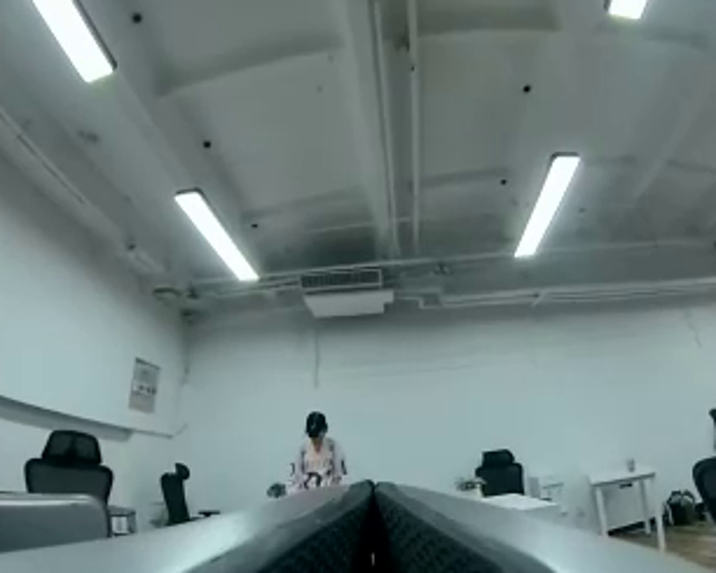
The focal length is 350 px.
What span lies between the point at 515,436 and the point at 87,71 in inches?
188.94

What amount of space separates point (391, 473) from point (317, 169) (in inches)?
129.92

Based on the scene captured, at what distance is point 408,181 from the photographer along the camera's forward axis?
3473 mm

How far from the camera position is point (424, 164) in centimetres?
334.8

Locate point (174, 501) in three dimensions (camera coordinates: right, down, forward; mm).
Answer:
(-2029, 2291, 3225)

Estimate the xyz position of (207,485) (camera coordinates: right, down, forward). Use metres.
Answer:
(-1.923, 2.453, 3.875)

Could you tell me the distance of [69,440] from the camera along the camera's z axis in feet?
5.675

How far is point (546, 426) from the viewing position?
3575 millimetres

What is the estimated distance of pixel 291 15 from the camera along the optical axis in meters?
2.036

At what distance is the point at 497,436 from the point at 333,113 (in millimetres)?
3681

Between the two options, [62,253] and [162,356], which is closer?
[62,253]

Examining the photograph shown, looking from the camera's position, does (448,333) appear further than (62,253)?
Yes

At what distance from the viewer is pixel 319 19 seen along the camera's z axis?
2079mm

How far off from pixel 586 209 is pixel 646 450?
9.996 ft

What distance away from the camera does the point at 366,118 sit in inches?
101.97

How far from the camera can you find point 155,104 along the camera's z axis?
90.11 inches

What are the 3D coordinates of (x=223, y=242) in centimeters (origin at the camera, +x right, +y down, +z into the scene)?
(-114.0, -38.5, 292.9)

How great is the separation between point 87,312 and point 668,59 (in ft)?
19.255

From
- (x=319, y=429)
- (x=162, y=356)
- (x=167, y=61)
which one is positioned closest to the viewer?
(x=167, y=61)

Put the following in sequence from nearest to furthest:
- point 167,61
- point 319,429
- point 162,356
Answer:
1. point 167,61
2. point 319,429
3. point 162,356

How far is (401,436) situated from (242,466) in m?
1.993

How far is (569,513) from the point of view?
121.50 inches

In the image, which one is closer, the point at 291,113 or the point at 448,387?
the point at 291,113
